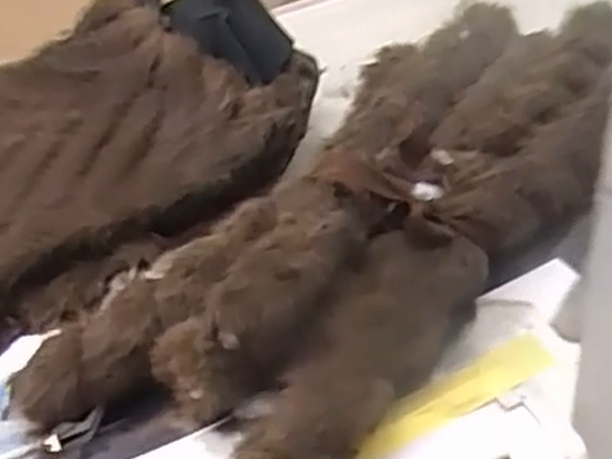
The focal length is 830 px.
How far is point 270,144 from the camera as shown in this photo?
0.548m

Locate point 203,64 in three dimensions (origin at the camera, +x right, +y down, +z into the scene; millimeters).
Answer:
(-69, -111, 571)

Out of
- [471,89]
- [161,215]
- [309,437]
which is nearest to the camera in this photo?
[309,437]

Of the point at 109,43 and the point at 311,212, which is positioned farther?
the point at 109,43

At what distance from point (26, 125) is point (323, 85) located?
0.717 ft

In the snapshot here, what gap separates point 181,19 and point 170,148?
0.113 metres

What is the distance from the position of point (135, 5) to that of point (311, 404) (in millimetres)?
391

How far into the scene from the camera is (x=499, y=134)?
1.670 feet

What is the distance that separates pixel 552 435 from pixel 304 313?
0.132m

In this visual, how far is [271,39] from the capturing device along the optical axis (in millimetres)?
582

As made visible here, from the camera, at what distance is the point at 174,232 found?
51.9cm

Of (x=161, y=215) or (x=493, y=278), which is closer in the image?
(x=493, y=278)

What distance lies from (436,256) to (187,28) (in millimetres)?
278

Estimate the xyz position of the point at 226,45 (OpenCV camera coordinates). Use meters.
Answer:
(-0.054, -0.126, 0.580)

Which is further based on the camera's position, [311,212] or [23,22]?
[23,22]

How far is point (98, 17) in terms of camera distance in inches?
26.05

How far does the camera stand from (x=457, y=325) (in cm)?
42.6

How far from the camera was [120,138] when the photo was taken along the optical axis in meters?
0.570

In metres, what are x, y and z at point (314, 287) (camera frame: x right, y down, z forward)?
(0.004, 0.028, 0.404)

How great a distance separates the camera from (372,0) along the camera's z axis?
2.607 ft

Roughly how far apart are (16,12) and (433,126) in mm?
685

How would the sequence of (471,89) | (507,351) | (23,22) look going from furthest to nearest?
(23,22)
(471,89)
(507,351)

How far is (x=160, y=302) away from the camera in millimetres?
431
